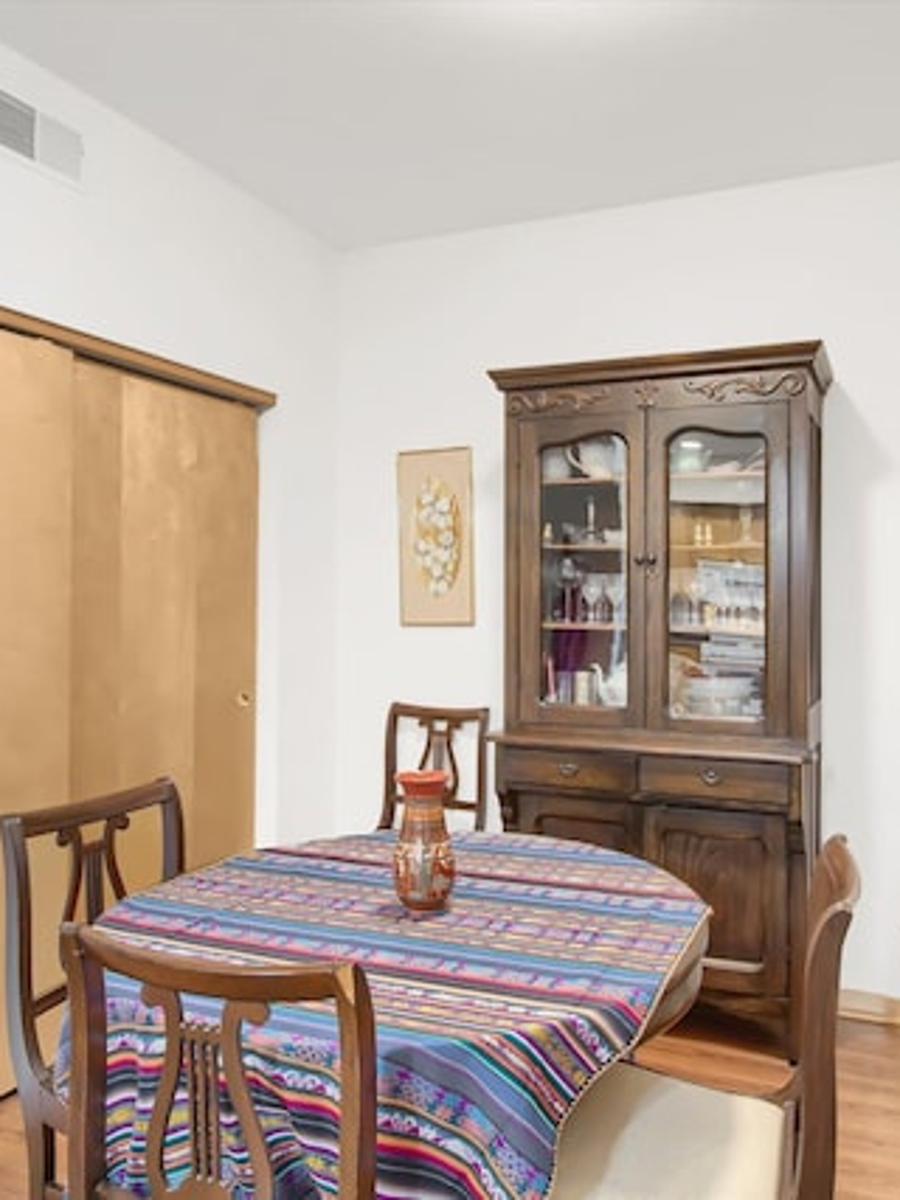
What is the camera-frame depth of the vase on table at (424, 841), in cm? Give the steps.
Edge pixels: (419, 769), (426, 913)
True span parallel to the image plane ≈ 26.5 cm
Apparent span = √((426 - 419)² + (913 - 769)²) = 144 px
Focal length ≈ 920 px
Distance from the camera = focal length · true span / apparent span = 920 · 26.5 / 144 = 169.3 cm
